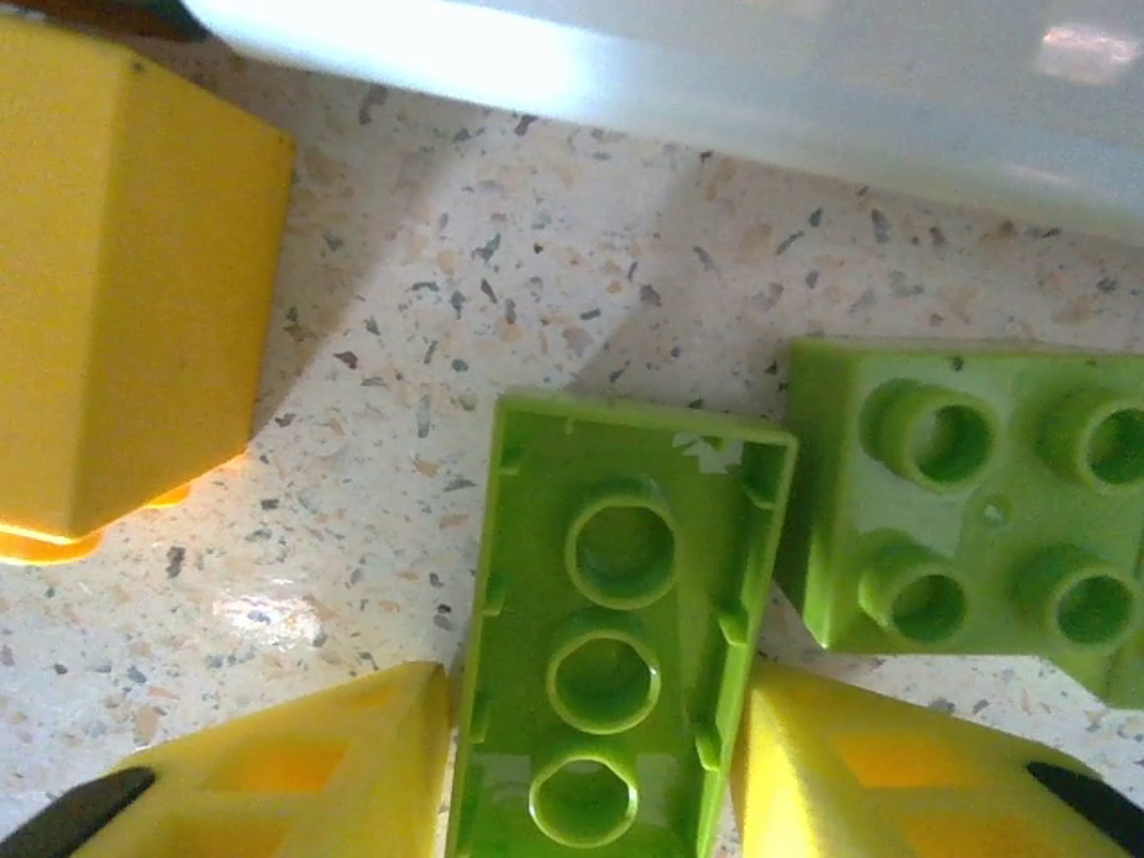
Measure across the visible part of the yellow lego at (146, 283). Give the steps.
Actual size ≈ 3.8 cm
Opposite edges: (146, 61), (146, 504)
Size in the image = 504 - 61 = 443 px
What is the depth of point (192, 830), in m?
0.058
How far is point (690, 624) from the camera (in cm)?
8.5
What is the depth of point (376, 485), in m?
0.088
